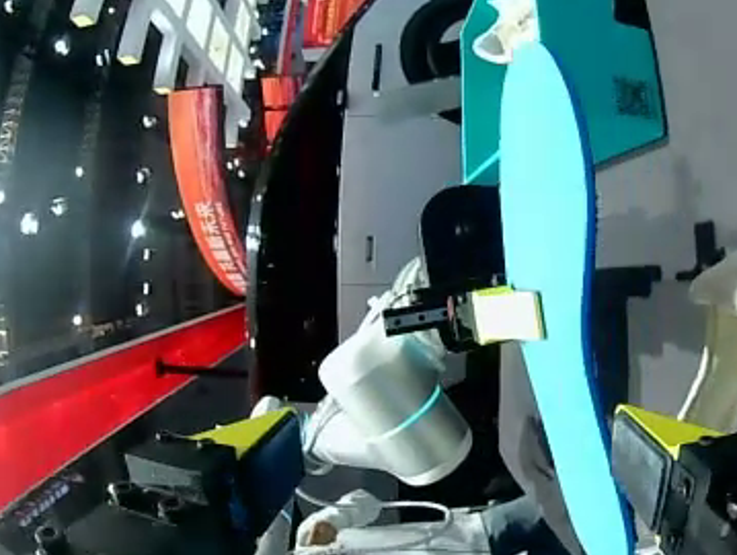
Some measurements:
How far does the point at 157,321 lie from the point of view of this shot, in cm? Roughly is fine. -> 613cm.
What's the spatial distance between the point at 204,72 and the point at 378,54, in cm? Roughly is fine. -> 504cm.
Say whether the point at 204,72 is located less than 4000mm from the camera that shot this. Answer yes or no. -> No.
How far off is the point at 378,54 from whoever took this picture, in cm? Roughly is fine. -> 261cm.
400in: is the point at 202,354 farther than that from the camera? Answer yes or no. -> No.
